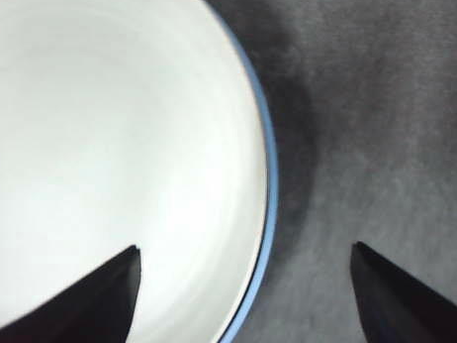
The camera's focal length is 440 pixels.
[request] Find the gripper displacement, left-right and up-down in the camera view, that aligns it with the white plate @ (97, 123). Give it in centimetres.
[reply] left by 7.1, up by 0.8
[request] What's the distance to the white plate from the camera position (centimetres)?
[reply] 21.3
